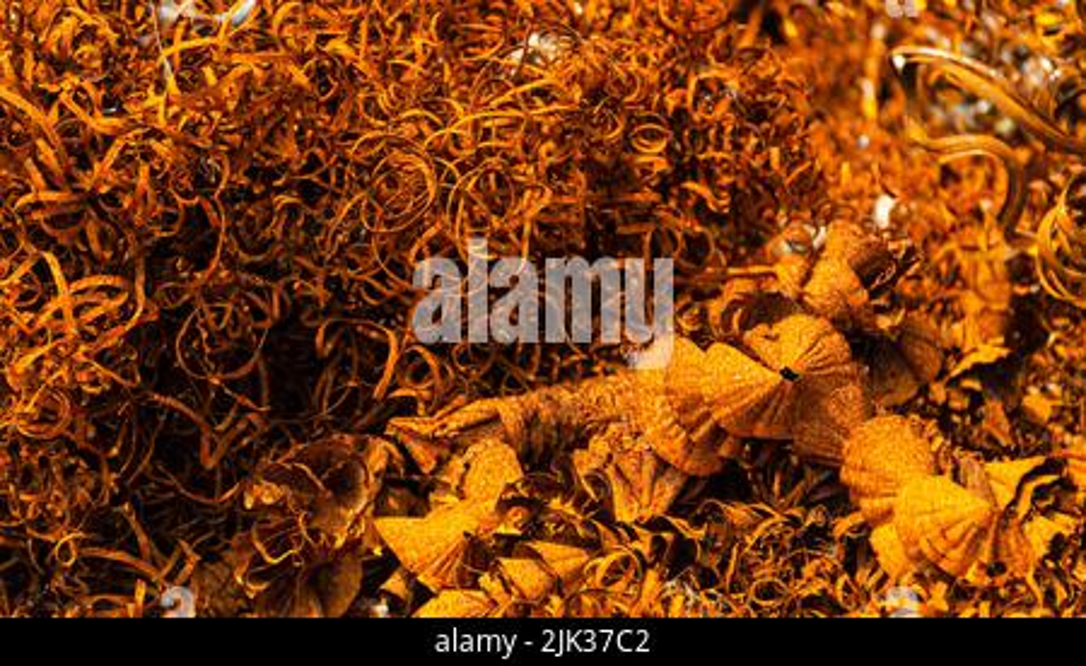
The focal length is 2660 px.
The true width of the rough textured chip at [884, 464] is 0.6 in.
